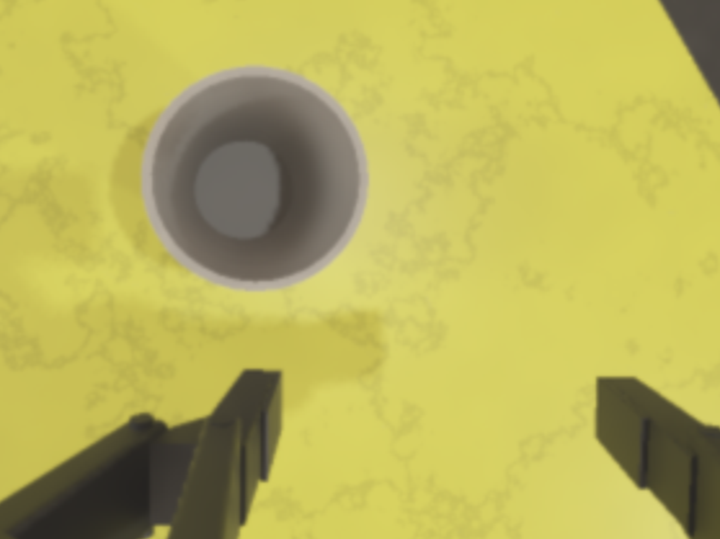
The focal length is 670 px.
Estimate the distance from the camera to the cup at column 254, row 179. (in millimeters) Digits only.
296

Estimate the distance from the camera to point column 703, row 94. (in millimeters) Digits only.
347

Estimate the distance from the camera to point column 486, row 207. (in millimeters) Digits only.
326

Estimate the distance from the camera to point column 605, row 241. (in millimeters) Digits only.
341

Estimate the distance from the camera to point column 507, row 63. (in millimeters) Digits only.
322

